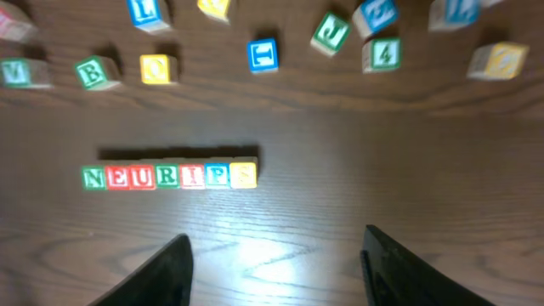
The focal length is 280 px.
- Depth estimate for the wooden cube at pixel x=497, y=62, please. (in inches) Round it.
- Approximately 11 in.
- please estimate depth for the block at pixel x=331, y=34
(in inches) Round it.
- Approximately 11 in.
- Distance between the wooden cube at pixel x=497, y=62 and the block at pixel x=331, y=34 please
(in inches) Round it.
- Approximately 7 in.
